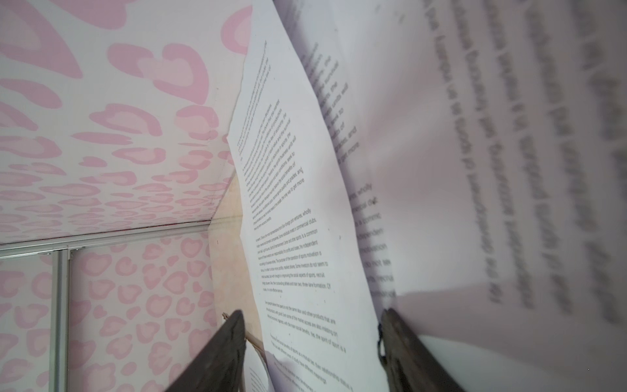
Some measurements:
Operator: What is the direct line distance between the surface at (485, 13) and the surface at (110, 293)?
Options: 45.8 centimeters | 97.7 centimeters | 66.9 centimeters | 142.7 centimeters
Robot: 97.7 centimeters
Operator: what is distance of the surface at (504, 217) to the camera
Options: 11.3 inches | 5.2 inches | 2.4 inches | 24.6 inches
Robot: 2.4 inches
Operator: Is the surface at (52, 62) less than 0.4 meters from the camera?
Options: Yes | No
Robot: Yes
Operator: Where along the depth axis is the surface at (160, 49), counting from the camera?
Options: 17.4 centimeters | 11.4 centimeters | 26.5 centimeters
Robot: 17.4 centimeters
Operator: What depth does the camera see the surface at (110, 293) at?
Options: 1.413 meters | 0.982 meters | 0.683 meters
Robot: 0.683 meters
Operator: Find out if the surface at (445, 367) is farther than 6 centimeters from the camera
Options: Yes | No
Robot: Yes
